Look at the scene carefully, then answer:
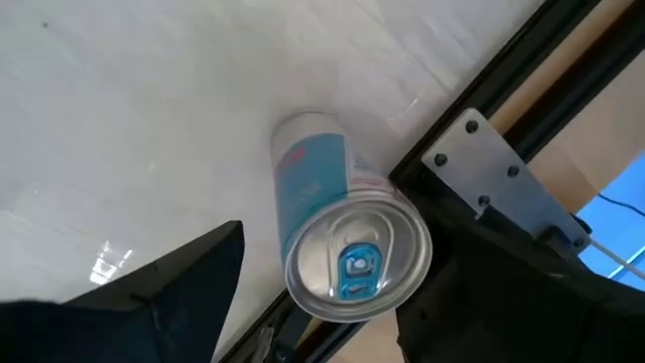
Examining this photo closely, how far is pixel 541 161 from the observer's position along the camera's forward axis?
0.825 feet

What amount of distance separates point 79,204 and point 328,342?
0.217 metres

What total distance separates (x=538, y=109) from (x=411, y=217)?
0.570ft

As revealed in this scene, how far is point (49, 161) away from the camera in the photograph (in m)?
0.207

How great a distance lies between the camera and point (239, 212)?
0.798ft

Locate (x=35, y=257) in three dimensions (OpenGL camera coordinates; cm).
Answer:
(-20.5, -5.5, -23.1)

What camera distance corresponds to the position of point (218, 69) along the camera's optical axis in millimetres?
202

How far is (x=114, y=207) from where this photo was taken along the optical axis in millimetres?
226

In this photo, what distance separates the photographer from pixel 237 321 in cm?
28.4

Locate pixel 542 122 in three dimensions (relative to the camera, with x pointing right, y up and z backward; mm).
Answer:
(160, 42, -234)

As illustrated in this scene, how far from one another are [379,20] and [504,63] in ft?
0.303

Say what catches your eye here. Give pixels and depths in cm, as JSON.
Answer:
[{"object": "blue-and-silver canned beverage", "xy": [343, 237], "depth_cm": 12.6}, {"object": "metal bracket", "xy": [494, 172], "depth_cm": 23.9}]

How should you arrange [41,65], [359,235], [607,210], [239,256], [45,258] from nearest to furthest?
1. [239,256]
2. [359,235]
3. [41,65]
4. [45,258]
5. [607,210]

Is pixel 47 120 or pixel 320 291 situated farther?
pixel 47 120

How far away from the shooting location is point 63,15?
0.585ft

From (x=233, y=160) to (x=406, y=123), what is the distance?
4.98 inches

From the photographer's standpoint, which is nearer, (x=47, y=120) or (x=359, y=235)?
(x=359, y=235)

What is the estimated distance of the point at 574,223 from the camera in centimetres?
27.2
